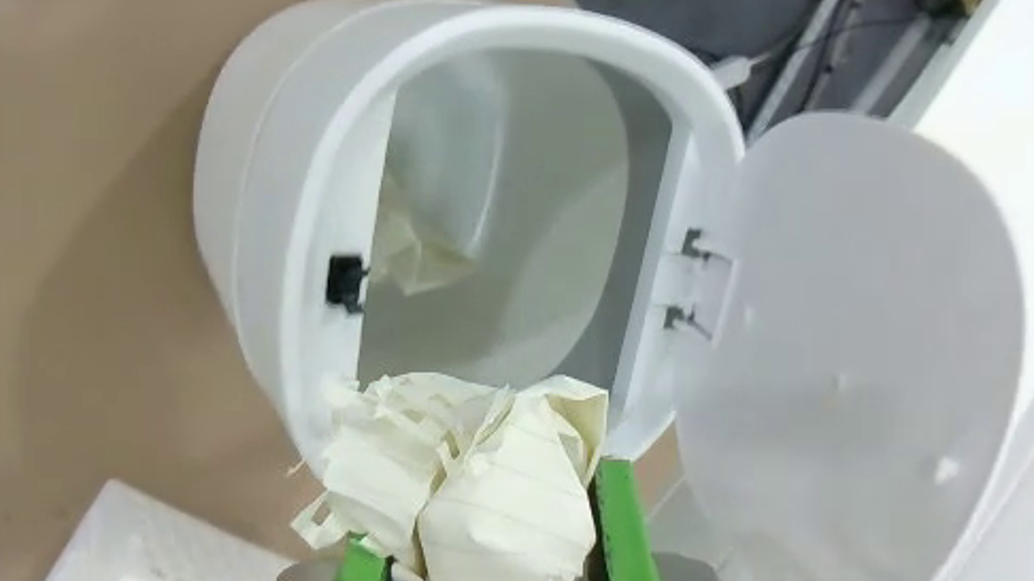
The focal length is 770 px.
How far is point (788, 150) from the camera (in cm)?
18.3
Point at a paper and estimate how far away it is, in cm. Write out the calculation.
Position in the image: (460, 477)
Endpoints: (327, 469), (587, 549)
Apparent span = √((587 - 327)² + (549 - 469)²) = 272 px
Actual span ≈ 4.3 cm
Distance = focal length · actual span / apparent span = 770 · 4.3 / 272 = 12.2 cm
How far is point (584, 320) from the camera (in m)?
0.26
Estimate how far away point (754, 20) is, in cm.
156.0
